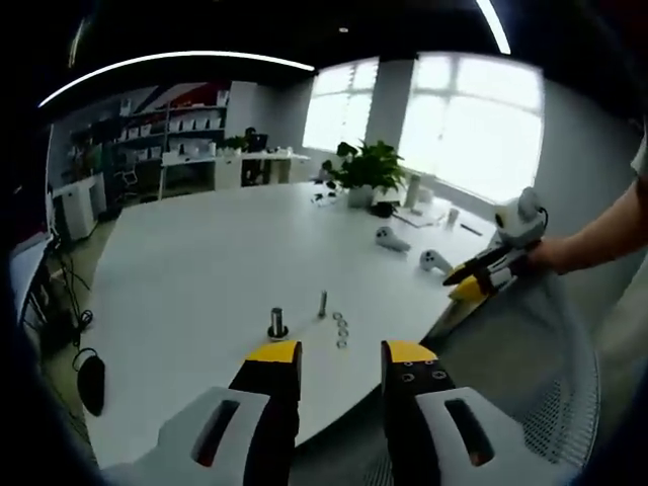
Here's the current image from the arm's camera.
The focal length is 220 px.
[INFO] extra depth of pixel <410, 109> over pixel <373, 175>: 136.5cm.
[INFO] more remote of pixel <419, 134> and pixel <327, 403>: Pixel <419, 134>.
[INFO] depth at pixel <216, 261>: 49.1cm.
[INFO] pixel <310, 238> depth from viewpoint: 69.9cm.
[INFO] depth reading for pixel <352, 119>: 324.7cm.
